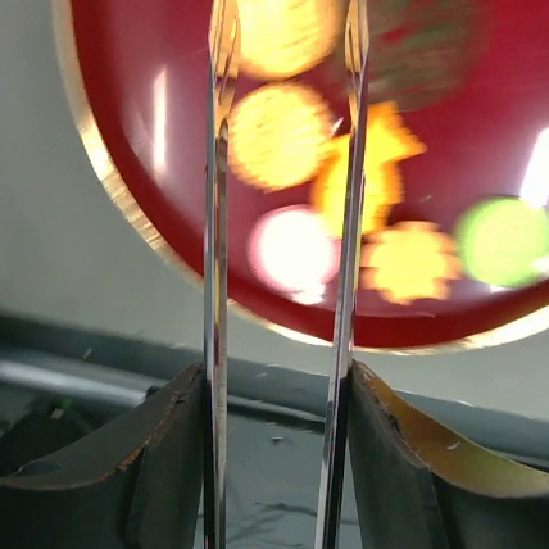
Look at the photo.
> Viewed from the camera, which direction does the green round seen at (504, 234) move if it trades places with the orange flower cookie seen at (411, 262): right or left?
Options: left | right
left
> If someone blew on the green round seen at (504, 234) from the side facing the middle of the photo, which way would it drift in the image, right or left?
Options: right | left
right
